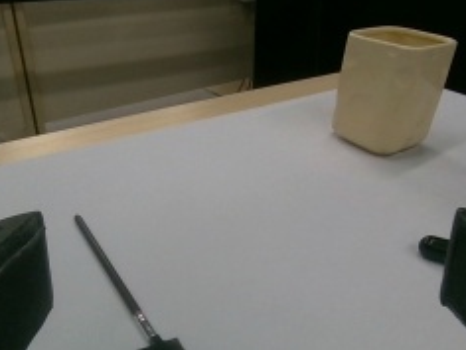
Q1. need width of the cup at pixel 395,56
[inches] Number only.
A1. 3.7

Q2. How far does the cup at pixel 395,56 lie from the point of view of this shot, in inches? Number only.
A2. 14.9

